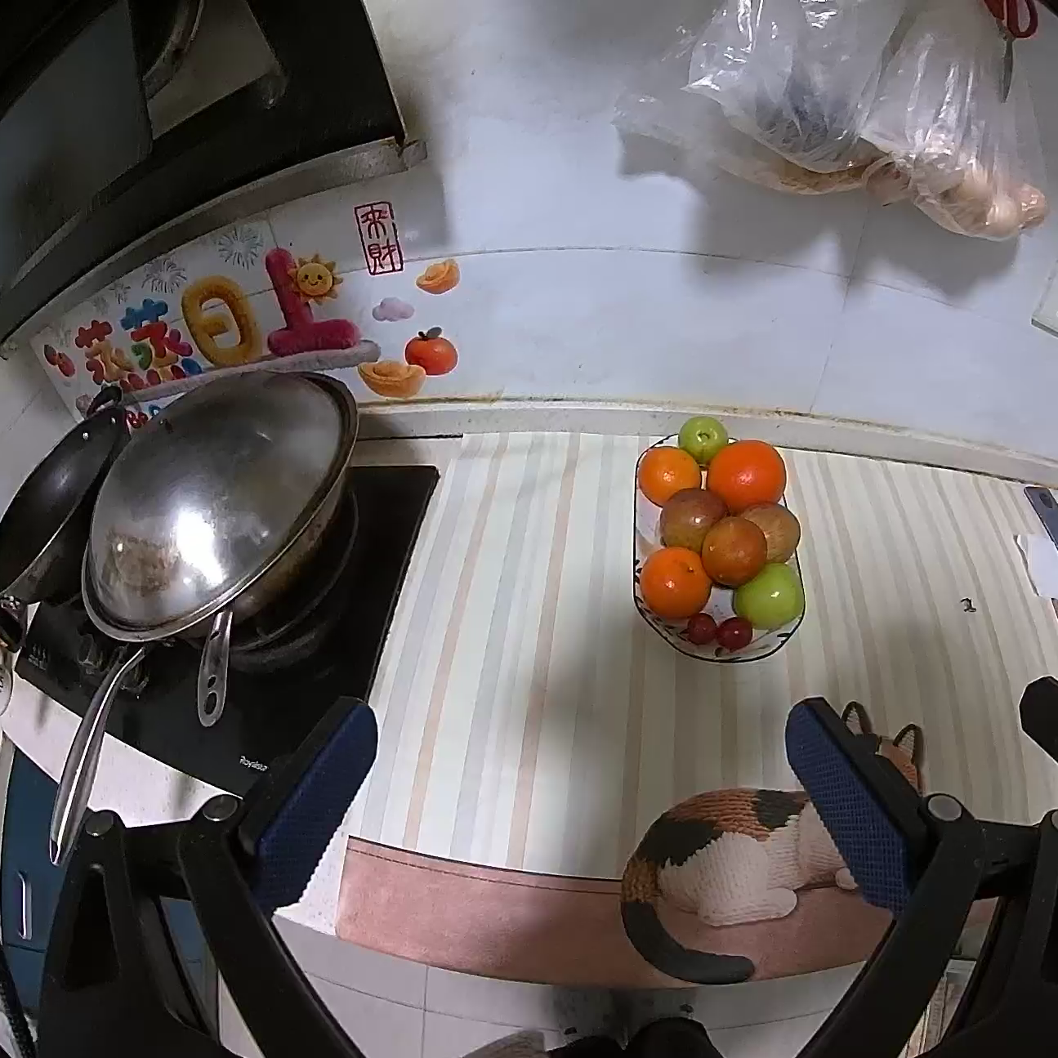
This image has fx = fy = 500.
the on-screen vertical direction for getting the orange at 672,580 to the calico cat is down
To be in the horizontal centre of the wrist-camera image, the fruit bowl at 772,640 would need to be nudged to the left.
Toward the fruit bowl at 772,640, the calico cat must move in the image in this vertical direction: up.
